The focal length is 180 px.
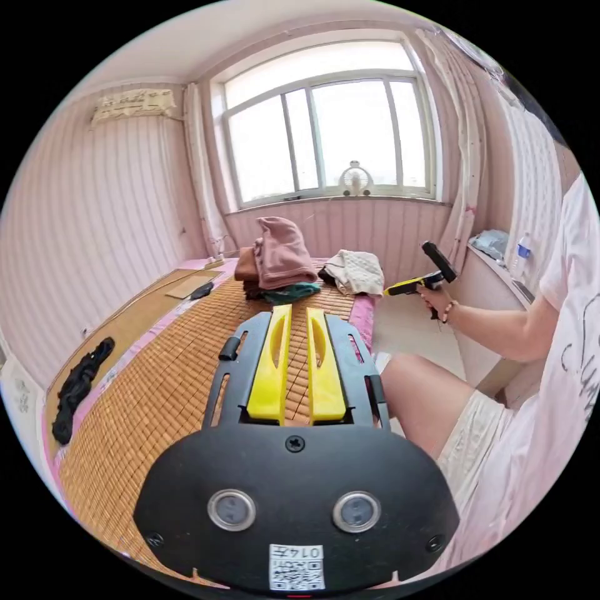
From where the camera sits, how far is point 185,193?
1.72 metres

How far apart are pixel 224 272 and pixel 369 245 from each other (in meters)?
1.37

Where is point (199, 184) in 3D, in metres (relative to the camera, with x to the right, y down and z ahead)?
(-1.297, -1.524, 1.676)

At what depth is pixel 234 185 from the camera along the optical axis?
189.8 centimetres

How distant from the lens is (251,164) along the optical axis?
1.72 meters

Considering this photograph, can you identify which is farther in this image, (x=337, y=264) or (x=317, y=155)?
(x=317, y=155)

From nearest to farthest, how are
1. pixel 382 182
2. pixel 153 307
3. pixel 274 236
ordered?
pixel 274 236
pixel 153 307
pixel 382 182

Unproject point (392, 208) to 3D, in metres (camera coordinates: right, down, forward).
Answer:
(0.809, -0.873, 1.328)

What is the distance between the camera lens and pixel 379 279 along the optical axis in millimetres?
851

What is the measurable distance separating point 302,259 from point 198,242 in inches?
80.53

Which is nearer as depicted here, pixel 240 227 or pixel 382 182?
pixel 382 182

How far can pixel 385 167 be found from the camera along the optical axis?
1.27 metres

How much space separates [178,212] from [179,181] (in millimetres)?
424

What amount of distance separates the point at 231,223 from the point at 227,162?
33.20 inches

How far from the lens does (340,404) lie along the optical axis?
64 mm

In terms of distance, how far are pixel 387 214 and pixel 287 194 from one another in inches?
43.53

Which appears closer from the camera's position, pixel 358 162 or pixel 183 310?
pixel 183 310

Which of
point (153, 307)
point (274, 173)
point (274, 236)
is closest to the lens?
point (274, 236)

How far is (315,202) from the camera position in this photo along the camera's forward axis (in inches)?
61.90

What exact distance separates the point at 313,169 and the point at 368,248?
1.04 m

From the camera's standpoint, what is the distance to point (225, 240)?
2138 millimetres

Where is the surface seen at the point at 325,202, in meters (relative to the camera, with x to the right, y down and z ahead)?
(0.221, -1.001, 1.535)

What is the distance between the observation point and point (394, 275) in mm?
1695
